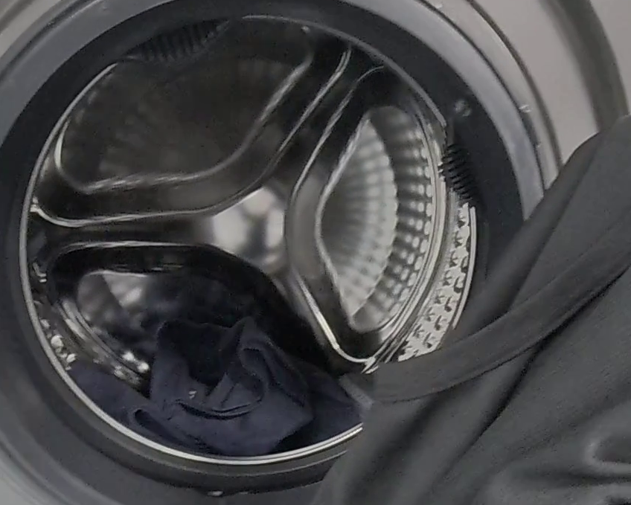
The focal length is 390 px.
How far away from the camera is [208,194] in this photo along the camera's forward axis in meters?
0.430

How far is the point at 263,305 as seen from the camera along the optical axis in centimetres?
48.4

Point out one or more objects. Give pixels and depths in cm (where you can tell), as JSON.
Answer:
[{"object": "steel drum", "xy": [364, 201], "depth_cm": 49.6}, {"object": "garment", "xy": [514, 486]}]

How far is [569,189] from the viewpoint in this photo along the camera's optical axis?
11.8 cm

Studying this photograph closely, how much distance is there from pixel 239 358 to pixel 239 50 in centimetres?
33.1

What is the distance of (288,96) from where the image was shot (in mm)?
444

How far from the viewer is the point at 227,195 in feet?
1.412

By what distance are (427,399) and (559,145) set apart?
6.67 inches

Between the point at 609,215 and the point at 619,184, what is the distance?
0.042 feet

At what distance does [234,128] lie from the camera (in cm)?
43.5

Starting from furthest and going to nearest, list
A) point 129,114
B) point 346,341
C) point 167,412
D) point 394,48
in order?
point 346,341 > point 129,114 > point 167,412 > point 394,48

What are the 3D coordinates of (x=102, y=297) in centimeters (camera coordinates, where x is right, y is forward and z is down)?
(-26.1, 46.4, 4.2)

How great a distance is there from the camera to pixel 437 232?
523 mm

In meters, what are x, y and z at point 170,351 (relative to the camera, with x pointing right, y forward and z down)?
(-0.164, 0.425, 0.102)

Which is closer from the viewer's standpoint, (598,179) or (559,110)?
(598,179)

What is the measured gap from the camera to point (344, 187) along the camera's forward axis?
0.479 meters

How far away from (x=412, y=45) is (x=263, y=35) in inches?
12.58

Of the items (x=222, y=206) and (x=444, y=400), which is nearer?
(x=444, y=400)
